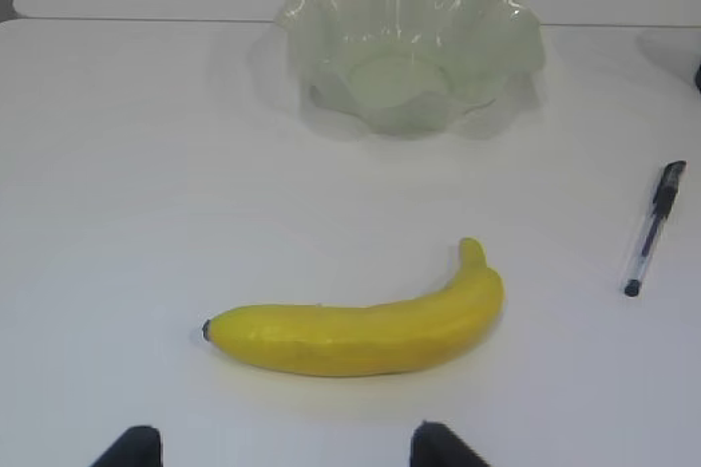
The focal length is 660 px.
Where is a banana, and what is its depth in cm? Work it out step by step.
Position in the image: (416, 333)
Edge pixels: (247, 363), (502, 286)
Span in the image = sqrt((502 - 247)^2 + (363 - 286)^2) = 266 px
Physical span: about 16.3 cm
Depth = focal length * physical span / span in the image = 660 * 16.3 / 266 = 40.4 cm
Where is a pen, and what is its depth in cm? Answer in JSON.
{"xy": [666, 190], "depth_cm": 49.0}
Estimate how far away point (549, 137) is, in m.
0.537
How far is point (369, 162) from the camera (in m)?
0.516
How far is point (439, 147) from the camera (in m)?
0.527
